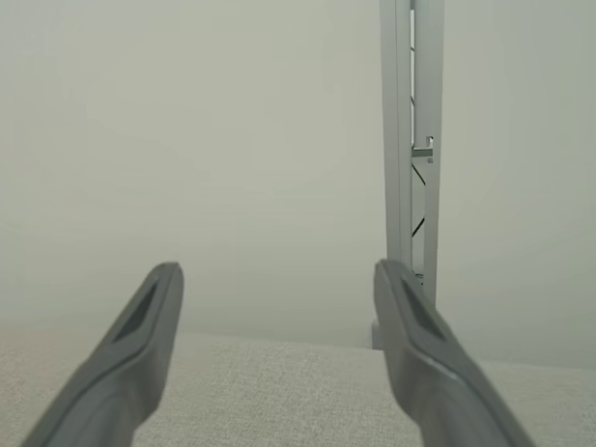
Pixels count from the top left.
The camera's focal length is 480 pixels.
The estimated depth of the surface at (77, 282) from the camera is 32.9 inches.
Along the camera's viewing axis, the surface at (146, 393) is 3.2 inches out.
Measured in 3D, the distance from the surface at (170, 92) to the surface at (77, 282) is 15.6 inches.
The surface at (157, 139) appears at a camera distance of 27.7 inches.
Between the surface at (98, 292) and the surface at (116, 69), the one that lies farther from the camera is the surface at (98, 292).
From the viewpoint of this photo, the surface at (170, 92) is 26.5 inches away.
